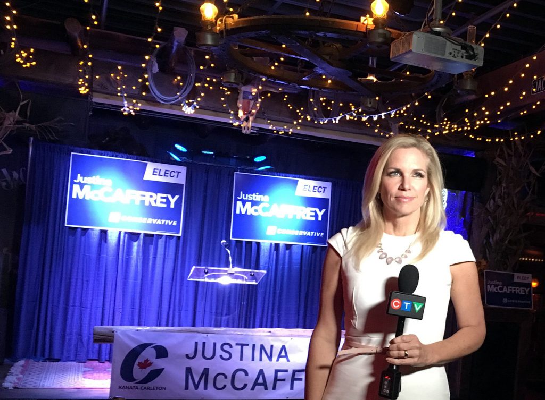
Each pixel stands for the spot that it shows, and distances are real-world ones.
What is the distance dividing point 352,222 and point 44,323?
3795 millimetres

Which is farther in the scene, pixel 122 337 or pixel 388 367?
pixel 122 337

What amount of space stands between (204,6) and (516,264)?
14.9ft

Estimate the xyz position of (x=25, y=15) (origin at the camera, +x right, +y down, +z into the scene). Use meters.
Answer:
(-2.10, -1.58, 5.07)

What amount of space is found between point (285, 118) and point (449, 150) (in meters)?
2.20

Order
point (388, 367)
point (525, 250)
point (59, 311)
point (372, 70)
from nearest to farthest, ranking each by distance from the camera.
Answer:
1. point (388, 367)
2. point (372, 70)
3. point (59, 311)
4. point (525, 250)

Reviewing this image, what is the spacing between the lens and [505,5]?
13.2 ft

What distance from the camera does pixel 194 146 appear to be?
280 inches

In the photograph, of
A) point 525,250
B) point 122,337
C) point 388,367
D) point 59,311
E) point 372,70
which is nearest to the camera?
point 388,367

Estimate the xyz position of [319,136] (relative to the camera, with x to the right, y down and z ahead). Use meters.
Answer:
(0.53, -0.72, 6.70)

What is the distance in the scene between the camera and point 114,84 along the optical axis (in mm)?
5559

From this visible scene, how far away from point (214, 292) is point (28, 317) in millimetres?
2024

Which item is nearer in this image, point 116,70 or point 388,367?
point 388,367

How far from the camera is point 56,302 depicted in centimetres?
635

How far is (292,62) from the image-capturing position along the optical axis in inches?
227

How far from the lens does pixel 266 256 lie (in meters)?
7.18

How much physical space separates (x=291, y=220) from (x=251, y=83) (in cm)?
270

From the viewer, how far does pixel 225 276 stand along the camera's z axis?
5.21m

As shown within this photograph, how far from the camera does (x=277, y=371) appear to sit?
15.1 ft

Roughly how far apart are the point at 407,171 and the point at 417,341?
0.41 metres

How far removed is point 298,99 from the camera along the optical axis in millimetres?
6180

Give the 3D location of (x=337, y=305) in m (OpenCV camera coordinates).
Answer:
(0.16, 0.27, 1.50)

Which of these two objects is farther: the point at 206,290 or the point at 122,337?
the point at 206,290
